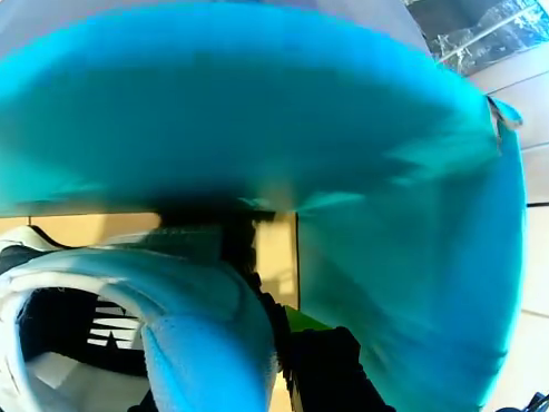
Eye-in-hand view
* **the surface at <227, 232> to the surface at <168, 243> dist:** 4.1 cm
* **direct distance the surface at <309, 251>–the surface at <109, 239>:** 12.9 cm
* **depth of the surface at <309, 251>:** 14.1 cm
* **the surface at <270, 261> compared to the surface at <109, 209>, nearer:** The surface at <109, 209>
* **further back: the surface at <168, 243> or the surface at <227, 232>:** The surface at <227, 232>
* **the surface at <109, 239> camera depth:** 12.5 cm
* **camera range to the surface at <129, 215>:** 13.4 cm
* **the surface at <109, 209> to the surface at <270, 261> dist:** 10.8 cm
